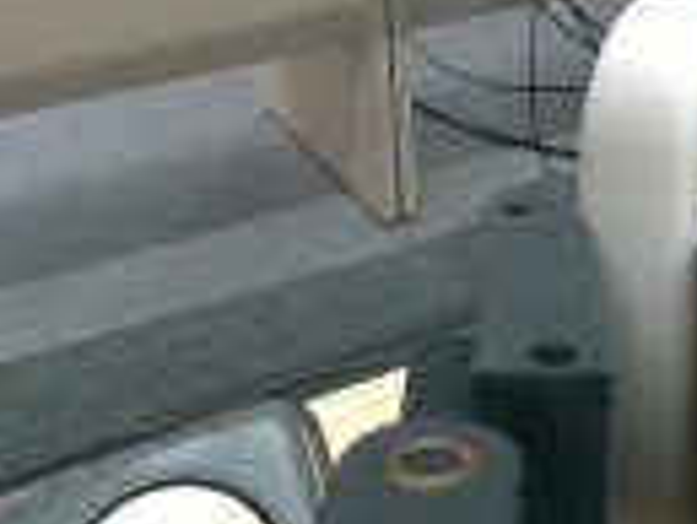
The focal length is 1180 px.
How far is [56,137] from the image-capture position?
2.325 m

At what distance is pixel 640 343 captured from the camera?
0.098 metres

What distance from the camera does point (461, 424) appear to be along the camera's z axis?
2.99 inches

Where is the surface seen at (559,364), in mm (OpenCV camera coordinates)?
(15, 7, 82)

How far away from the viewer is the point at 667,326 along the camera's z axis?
96 millimetres

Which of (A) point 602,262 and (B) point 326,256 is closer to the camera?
(A) point 602,262

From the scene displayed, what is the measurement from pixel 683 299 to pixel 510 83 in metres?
2.228

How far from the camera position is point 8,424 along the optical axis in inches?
63.16

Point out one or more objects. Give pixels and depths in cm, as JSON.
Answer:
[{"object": "phone case", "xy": [656, 262], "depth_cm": 9.7}]

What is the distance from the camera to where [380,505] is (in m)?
0.069

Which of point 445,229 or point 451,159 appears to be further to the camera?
point 451,159

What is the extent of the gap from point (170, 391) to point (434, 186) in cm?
62.6

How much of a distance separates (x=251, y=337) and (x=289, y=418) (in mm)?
1440

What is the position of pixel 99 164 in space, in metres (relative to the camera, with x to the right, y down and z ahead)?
(-0.438, -0.179, 2.209)

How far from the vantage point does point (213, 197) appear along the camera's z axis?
2.068m

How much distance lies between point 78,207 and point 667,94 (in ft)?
6.702

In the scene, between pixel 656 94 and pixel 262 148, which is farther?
pixel 262 148

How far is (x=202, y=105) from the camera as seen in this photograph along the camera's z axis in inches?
94.67
